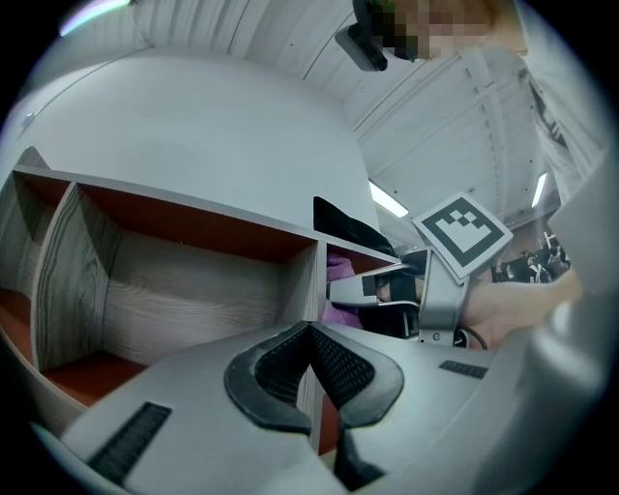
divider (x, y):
(x=308, y=281)
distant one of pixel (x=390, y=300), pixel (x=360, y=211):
pixel (x=360, y=211)
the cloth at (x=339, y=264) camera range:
7.7 in
